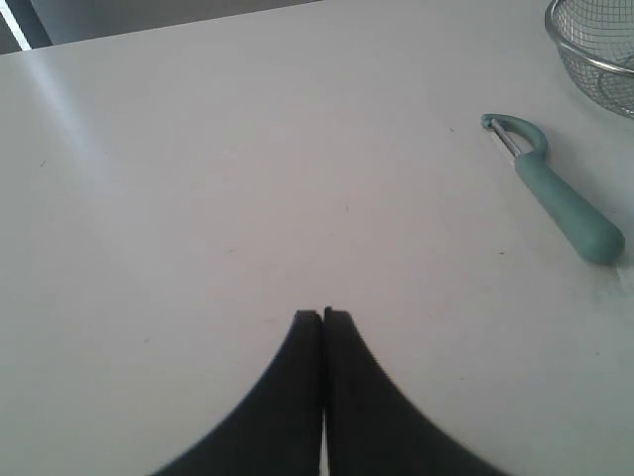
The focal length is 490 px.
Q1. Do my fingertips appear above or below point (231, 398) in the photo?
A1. Above

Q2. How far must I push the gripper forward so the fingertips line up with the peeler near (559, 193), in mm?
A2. 192 mm

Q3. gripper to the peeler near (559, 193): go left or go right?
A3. Right

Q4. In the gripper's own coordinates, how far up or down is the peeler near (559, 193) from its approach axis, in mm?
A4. Down 23 mm

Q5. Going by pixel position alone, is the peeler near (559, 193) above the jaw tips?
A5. Yes

